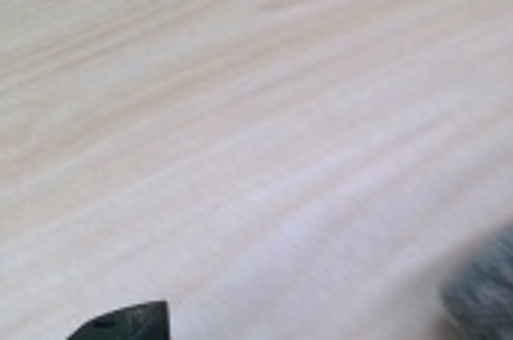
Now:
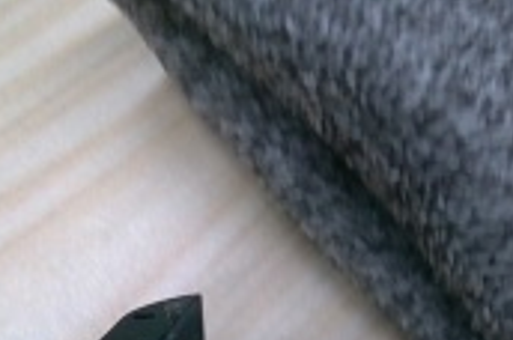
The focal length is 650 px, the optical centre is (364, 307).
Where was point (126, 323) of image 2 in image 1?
on the gripper
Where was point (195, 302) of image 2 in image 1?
on the gripper
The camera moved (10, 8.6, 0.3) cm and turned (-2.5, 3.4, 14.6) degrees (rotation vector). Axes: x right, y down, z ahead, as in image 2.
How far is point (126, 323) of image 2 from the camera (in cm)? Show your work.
Match in image 1: it moves with the camera, so can't triangulate
Depth ≈ 8.3 cm
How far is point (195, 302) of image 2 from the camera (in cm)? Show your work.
Match in image 1: it moves with the camera, so can't triangulate
Depth ≈ 8.9 cm
